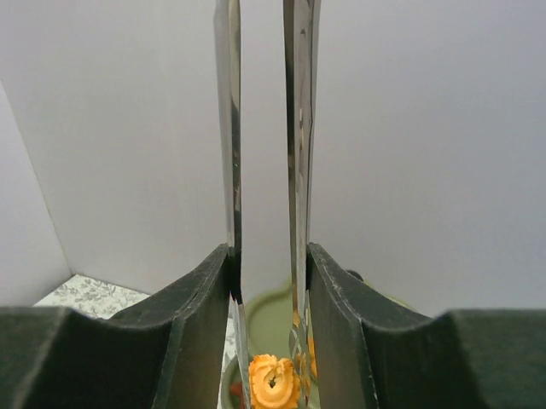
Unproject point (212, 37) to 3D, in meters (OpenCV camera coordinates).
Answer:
(-0.082, -0.232, 0.450)

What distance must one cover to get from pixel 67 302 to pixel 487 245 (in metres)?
0.826

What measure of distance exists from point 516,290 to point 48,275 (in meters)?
0.945

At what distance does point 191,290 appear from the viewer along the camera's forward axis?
9.1cm

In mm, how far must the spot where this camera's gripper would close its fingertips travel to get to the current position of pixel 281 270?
463

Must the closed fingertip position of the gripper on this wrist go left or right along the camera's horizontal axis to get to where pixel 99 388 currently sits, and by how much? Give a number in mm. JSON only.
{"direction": "left", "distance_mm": 20}

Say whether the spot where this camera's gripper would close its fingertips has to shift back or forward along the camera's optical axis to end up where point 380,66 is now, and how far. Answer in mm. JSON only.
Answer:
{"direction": "forward", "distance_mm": 254}

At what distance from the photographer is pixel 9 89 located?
62.7 cm

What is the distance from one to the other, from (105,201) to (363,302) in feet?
2.305

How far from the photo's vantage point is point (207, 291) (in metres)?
0.091

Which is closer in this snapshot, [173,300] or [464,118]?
[173,300]

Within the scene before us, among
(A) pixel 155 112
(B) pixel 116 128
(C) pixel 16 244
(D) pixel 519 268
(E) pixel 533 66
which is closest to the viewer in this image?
(E) pixel 533 66

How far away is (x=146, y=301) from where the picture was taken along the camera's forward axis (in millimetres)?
85

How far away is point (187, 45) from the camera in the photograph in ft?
1.532

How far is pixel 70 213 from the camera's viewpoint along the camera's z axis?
742 millimetres

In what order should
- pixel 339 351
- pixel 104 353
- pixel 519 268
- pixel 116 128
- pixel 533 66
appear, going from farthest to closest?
pixel 116 128 > pixel 519 268 > pixel 533 66 > pixel 339 351 > pixel 104 353

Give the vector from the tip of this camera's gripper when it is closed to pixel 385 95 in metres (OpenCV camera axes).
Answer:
(0.141, -0.159, 0.267)

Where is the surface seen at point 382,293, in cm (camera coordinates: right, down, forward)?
(18.1, 14.2, 55.4)

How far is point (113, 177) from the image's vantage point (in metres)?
0.639

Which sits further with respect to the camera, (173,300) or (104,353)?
(173,300)

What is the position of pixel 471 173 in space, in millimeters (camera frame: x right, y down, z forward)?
(252, -44, 424)

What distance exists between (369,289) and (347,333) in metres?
0.031

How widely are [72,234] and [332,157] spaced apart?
64.4 cm

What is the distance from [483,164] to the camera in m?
0.415

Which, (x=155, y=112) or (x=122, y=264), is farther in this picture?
(x=122, y=264)

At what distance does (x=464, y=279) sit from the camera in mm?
495

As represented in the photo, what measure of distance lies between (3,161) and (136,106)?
1.120 ft
